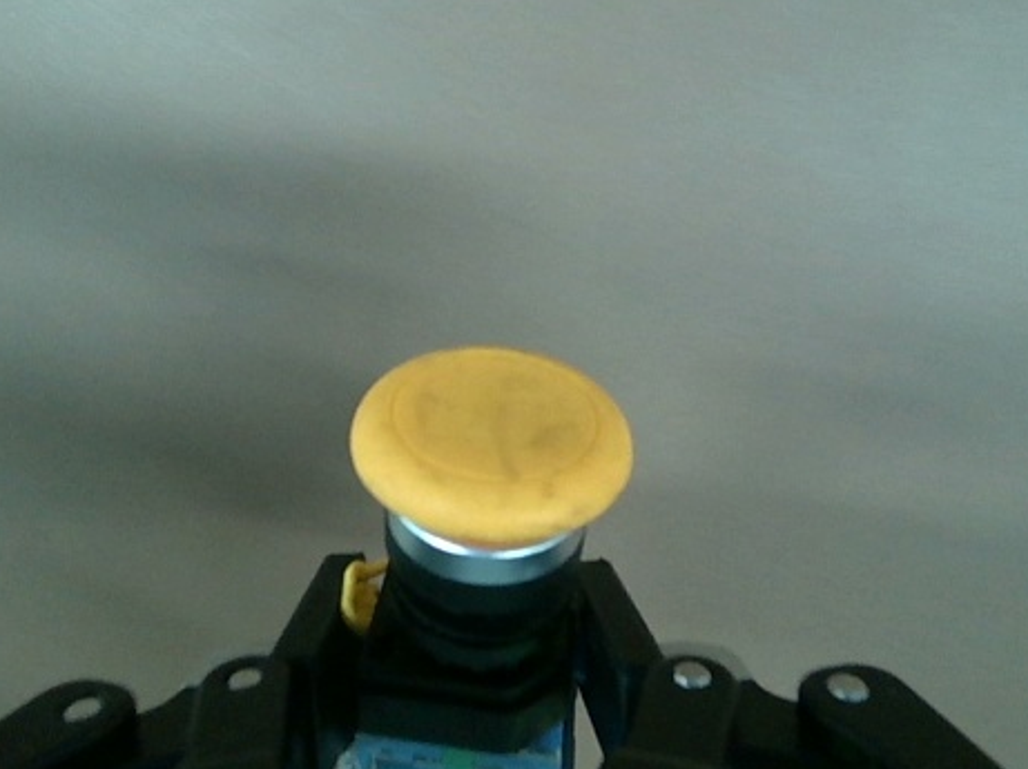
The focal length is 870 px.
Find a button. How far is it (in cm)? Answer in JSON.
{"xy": [491, 446], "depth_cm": 12.1}
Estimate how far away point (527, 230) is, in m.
0.254
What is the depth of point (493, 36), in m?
0.247
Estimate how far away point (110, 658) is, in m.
0.284
